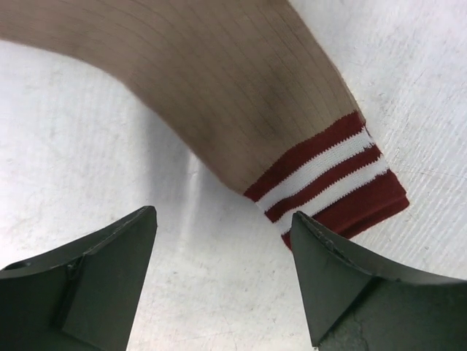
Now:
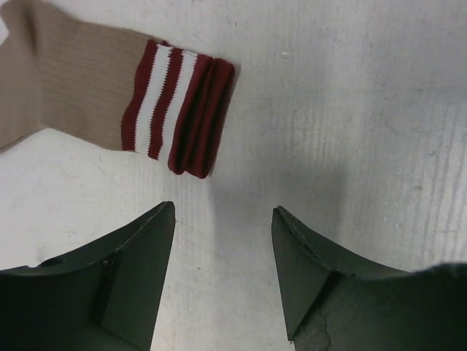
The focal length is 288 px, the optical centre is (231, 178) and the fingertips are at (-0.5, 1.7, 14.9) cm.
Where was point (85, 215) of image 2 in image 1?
[14, 197]
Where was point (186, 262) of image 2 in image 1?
[161, 265]
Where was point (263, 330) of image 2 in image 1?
[227, 323]
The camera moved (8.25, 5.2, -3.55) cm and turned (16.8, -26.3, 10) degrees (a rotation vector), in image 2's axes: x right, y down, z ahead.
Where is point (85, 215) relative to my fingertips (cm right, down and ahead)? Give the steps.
In image 1: (14, 197)
Lens distortion: small
With the camera's turn undone = (14, 197) rotated by (-16.8, 26.3, -10) degrees = (181, 298)
Parallax in x = 181 - 85 = 96 px
Pixels from centre = 181 - 231 = -50 px
Depth = (focal length · move right - pixels from centre · move ahead) / parallax = (288 · 8.25 - (-50) · (-3.55)) / 96 = (2376 - 177.5) / 96 = 2198.5 / 96 = 22.9 cm
Right of the camera = (x - centre x) · depth / focal length = (85 - 231) · 22.9 / 288 = -11.6 cm
Down from the camera = (y - centre y) · depth / focal length = (215 - 178) · 22.9 / 288 = 2.9 cm
From the fingertips = (right, down, depth) - fingertips = (-11.6, 2.9, 22.9) - (-0.5, 1.7, 14.9) = (-11.1, 1.2, 8.0) cm
Is that point where the fingertips would close? no
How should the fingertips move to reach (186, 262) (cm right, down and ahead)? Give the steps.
In image 1: (161, 265)
Lens distortion: small
With the camera's turn undone = (161, 265) rotated by (-16.8, 26.3, -10) degrees = (323, 372)
Parallax in x = 323 - 186 = 137 px
Pixels from centre = 323 - 231 = 92 px
Depth = (focal length · move right - pixels from centre · move ahead) / parallax = (288 · 8.25 - 92 · (-3.55)) / 137 = (2376 - (-326.6)) / 137 = 2702.6 / 137 = 19.7 cm
Right of the camera = (x - centre x) · depth / focal length = (186 - 231) · 19.7 / 288 = -3.1 cm
Down from the camera = (y - centre y) · depth / focal length = (262 - 178) · 19.7 / 288 = 5.7 cm
From the fingertips = (right, down, depth) - fingertips = (-3.1, 5.7, 19.7) - (-0.5, 1.7, 14.9) = (-2.6, 4.0, 4.8) cm
Is that point where the fingertips would close? no
